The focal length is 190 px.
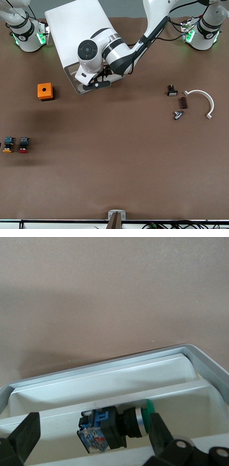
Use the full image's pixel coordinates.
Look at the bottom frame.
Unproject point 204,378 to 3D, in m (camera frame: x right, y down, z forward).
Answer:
(0.100, 0.030, 0.208)

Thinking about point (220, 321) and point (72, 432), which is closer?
point (72, 432)

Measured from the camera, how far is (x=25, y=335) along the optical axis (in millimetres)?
256

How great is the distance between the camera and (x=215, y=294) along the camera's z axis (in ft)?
0.777

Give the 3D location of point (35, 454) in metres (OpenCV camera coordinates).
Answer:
(-0.094, 0.122, 0.211)

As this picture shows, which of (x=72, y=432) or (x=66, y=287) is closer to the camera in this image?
(x=72, y=432)

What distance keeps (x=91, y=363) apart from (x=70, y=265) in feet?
0.440

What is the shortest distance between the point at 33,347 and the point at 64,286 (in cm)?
10.0

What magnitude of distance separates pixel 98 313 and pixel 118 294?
0.115ft

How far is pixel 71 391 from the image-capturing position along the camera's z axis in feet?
0.862

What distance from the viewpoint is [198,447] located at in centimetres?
13.1

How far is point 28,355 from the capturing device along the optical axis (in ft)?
0.883

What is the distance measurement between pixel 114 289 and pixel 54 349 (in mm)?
120

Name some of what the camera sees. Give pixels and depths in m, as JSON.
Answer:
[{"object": "green-capped button", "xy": [114, 427], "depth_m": 0.166}]

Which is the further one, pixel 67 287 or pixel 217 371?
pixel 67 287

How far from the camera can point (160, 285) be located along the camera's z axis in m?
0.232

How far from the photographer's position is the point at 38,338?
0.258m

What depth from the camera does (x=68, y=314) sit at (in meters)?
0.245
